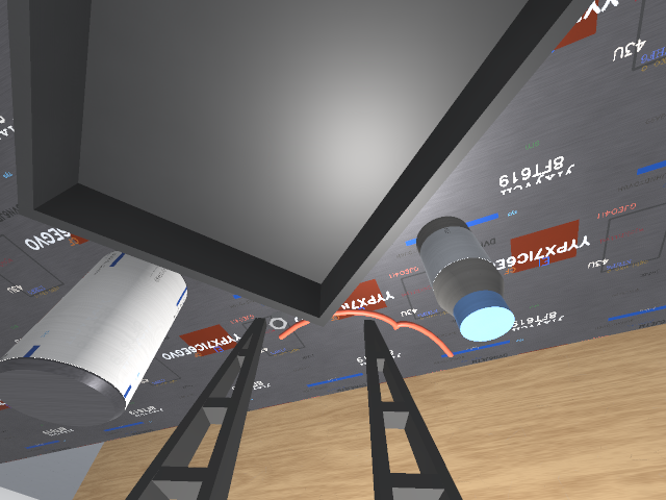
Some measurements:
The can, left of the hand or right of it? Looks like left.
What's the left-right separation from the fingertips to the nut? Around 0.048 m to the left.
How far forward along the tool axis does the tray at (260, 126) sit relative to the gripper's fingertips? Something like 0.114 m.
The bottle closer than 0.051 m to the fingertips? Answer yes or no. no
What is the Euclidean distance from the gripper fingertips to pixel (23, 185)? The fingertips are 0.188 m from pixel (23, 185).
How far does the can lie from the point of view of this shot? 0.183 m, roughly.
